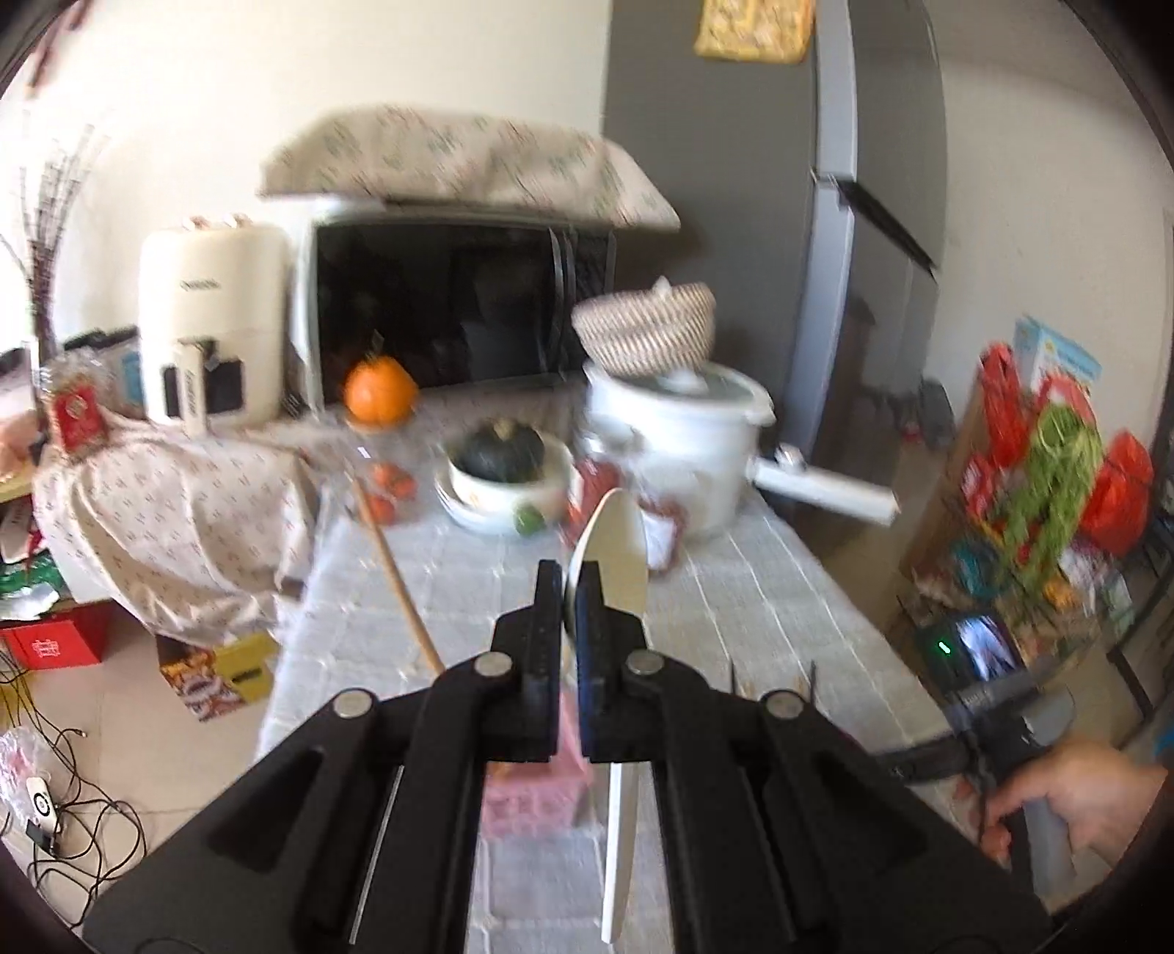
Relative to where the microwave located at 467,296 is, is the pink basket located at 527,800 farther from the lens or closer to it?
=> closer
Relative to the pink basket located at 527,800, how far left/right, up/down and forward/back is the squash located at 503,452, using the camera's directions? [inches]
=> left 2.0, up 7.4 and forward 12.7
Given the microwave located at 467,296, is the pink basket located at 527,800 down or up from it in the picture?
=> down
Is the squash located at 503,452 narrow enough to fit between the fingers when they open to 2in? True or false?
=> false
